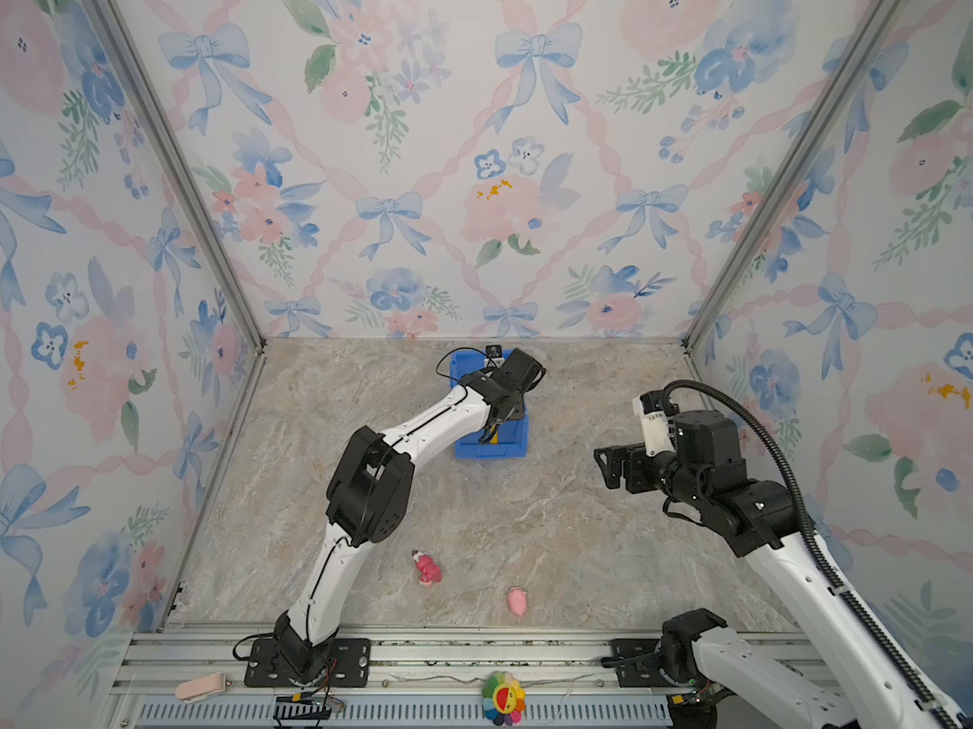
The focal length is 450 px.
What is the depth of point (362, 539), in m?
0.572
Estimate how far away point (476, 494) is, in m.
0.953
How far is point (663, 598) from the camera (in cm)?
82.3
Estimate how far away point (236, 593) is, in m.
0.829
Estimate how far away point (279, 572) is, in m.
0.852
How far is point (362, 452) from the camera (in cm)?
56.5
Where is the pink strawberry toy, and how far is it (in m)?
(428, 572), 0.818 m
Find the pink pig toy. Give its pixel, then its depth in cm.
(517, 598), 80.8 cm
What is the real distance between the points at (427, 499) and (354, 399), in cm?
32.0
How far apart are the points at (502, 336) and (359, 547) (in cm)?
80.1
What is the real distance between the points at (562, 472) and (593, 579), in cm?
22.1
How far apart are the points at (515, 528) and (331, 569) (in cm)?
42.0
